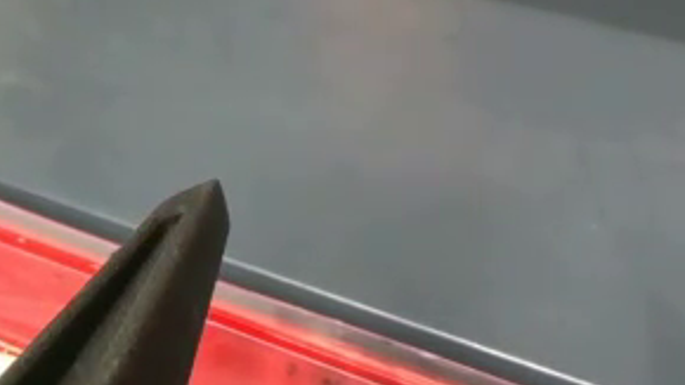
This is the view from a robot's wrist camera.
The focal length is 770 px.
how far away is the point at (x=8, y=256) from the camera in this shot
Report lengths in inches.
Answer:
About 8.1 in.
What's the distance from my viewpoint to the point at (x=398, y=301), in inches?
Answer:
About 6.9 in.
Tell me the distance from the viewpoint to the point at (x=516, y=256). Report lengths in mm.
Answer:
About 179 mm.
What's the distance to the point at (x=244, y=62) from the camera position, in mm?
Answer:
About 236 mm.
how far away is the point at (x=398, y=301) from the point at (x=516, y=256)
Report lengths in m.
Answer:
About 0.030 m.
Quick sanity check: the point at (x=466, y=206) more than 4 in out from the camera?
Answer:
Yes.
